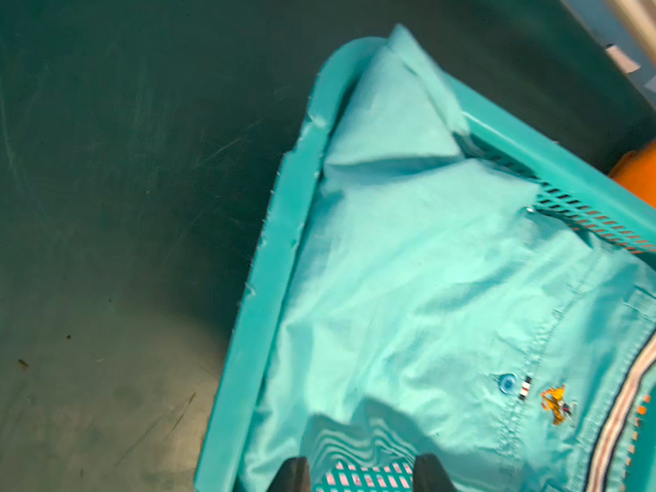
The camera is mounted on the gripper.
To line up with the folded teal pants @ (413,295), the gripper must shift right.
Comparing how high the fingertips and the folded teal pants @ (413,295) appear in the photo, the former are lower.
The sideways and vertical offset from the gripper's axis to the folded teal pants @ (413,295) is 2.8 centimetres right and 4.7 centimetres down.
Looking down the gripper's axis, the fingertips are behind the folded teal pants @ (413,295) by 12.1 centimetres.
